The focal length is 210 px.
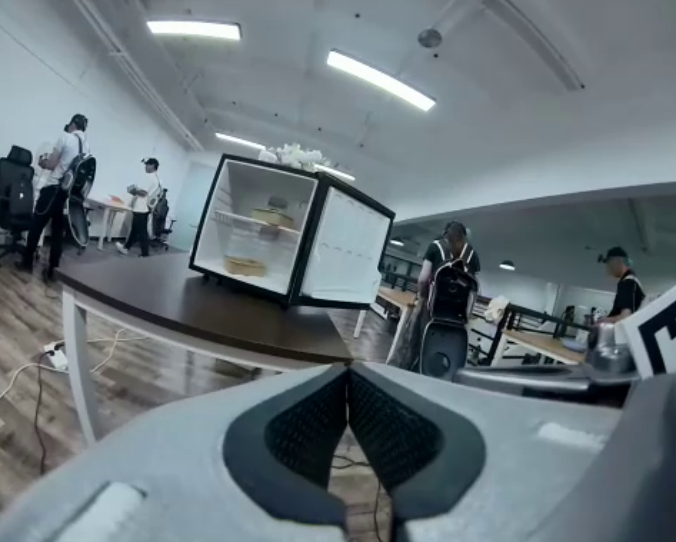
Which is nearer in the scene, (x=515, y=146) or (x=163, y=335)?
(x=163, y=335)

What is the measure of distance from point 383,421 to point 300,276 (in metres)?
0.646

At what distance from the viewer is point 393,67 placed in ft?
6.652

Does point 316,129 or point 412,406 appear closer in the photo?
point 412,406

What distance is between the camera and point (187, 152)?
4380mm

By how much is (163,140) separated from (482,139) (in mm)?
6040

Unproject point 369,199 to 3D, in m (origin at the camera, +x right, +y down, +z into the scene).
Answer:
(0.123, -0.283, 0.816)

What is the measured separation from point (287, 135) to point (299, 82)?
1.765 metres

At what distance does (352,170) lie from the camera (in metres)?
5.139

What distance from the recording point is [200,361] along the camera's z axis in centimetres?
140.9

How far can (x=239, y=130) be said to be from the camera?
4.599 m

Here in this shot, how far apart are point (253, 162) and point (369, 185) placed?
5.022m

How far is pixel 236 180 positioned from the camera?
824 mm

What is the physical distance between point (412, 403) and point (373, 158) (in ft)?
18.468

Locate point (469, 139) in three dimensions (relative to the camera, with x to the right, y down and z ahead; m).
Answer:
(2.067, -2.068, 2.707)

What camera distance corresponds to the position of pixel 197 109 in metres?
3.412

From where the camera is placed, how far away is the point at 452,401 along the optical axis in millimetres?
64

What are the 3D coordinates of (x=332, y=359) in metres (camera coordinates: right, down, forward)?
(-0.015, 0.209, 0.491)

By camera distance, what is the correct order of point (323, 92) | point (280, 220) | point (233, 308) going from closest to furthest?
point (233, 308)
point (280, 220)
point (323, 92)

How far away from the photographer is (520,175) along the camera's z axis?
6.324ft

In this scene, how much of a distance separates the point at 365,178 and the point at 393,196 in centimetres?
91.2

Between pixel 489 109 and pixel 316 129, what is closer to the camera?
pixel 489 109

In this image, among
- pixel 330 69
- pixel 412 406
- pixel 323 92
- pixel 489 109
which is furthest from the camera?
pixel 323 92
